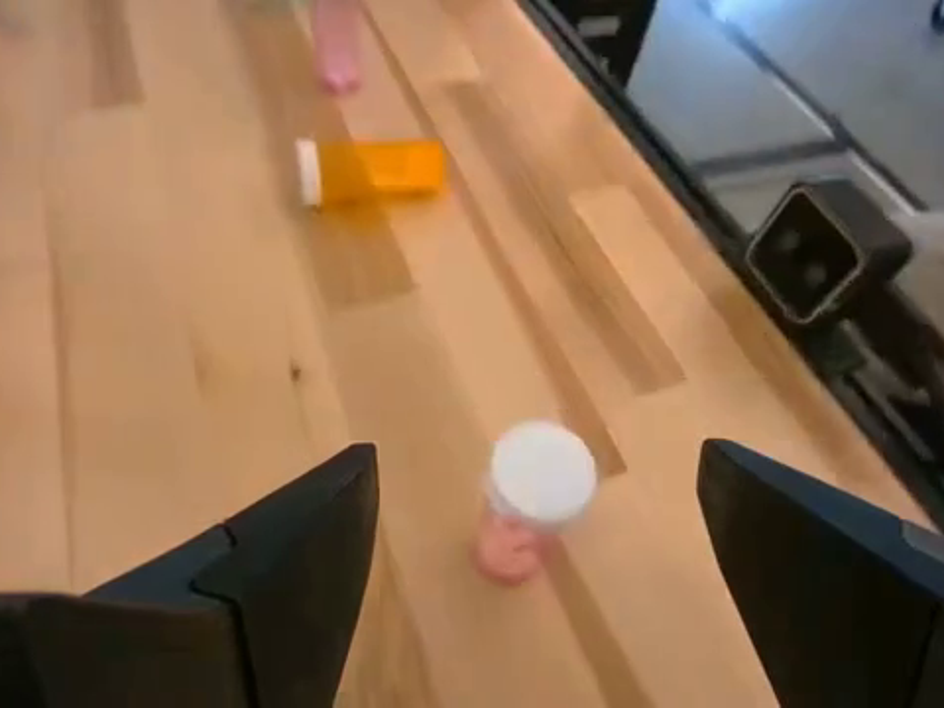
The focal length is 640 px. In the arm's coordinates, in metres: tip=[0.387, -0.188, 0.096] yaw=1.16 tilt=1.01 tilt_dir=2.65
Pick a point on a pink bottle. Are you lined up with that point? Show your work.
Pink bottle: at (530, 500)
Where the gripper would land if lowered vertically: (472, 633)
Error right in the image ≈ 0.007 m
Error up in the image ≈ 0.015 m
Image right, in the arm's axes = (cos(yaw), sin(yaw)) = (cos(1.16), sin(1.16)) = (0.399, 0.917)
Image up, in the arm's axes = (-sin(yaw), cos(yaw)) = (-0.917, 0.399)
Move = error right × image right + error up × image up = 0.007 × (0.399, 0.917) + 0.015 × (-0.917, 0.399) = (-0.011, 0.012) m
New position = tip + move = (0.387, -0.188) + (-0.011, 0.012) = (0.376, -0.176) m
Distance to move = √((-0.011)² + 0.012²) = 0.016 m
Lined up (within 0.02 m)? 0.016 < 0.02, so yes
